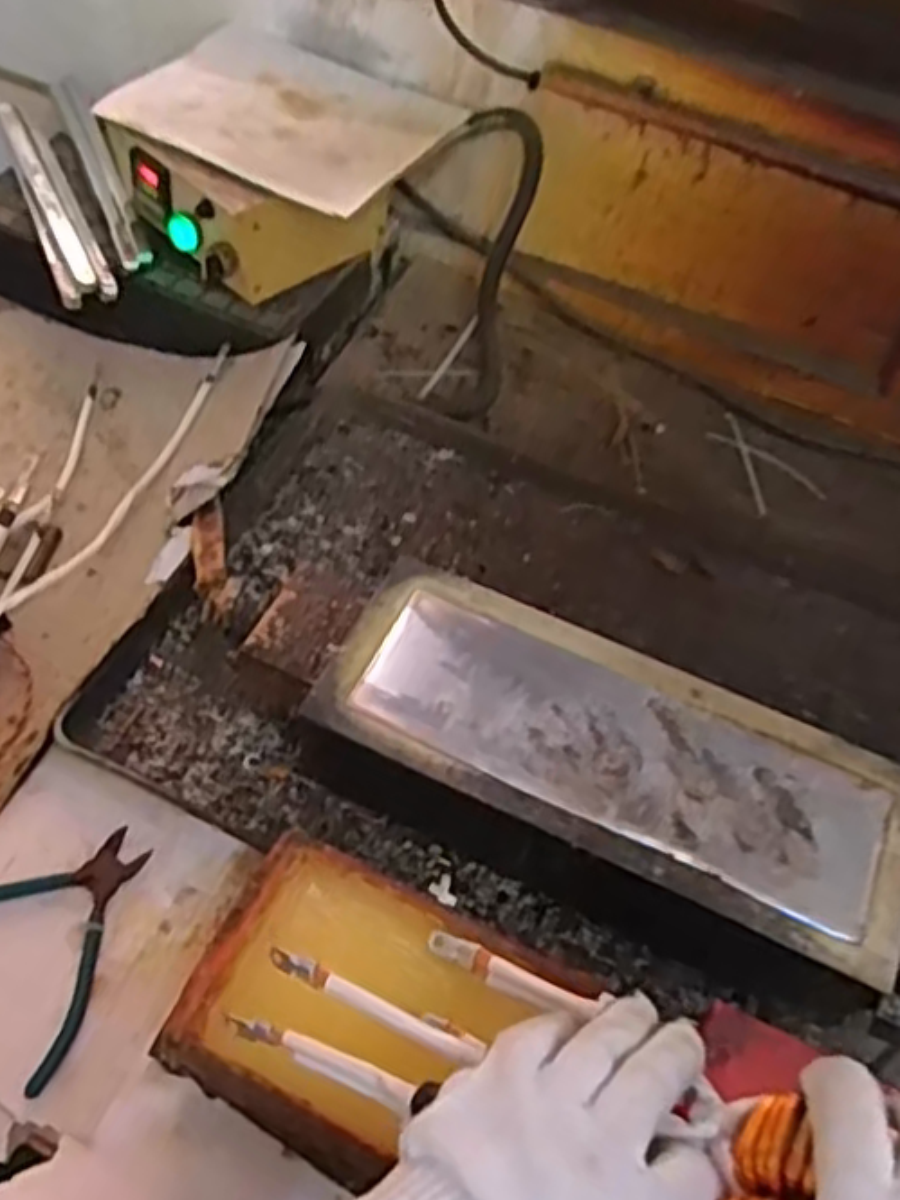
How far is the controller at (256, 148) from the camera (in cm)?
90.8
